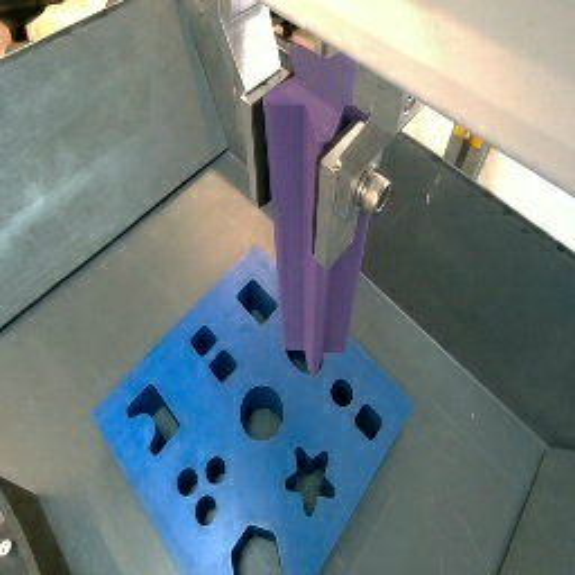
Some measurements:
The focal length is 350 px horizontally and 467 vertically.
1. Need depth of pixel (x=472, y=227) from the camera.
approximately 33.6 centimeters
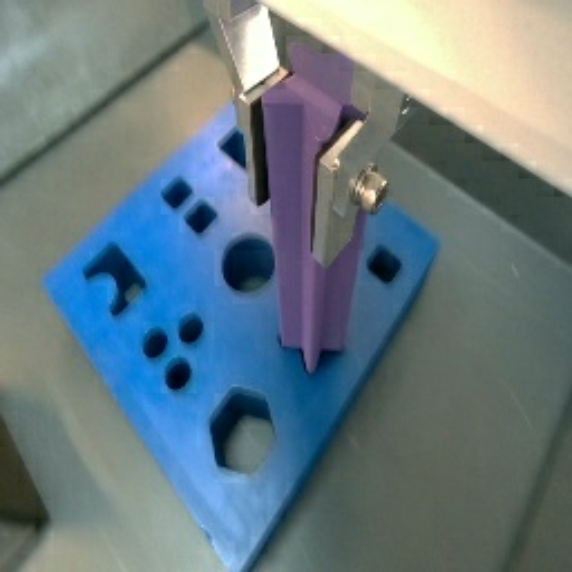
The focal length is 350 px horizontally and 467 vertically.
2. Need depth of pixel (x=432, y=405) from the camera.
approximately 27.4 centimeters
